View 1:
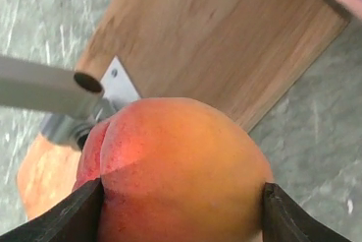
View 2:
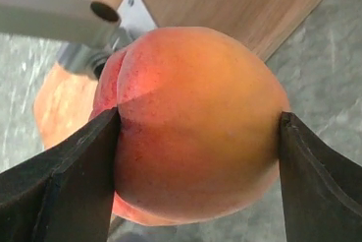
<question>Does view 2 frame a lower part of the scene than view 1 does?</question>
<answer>yes</answer>
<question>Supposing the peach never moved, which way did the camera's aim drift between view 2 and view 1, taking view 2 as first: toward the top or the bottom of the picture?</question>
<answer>the top</answer>
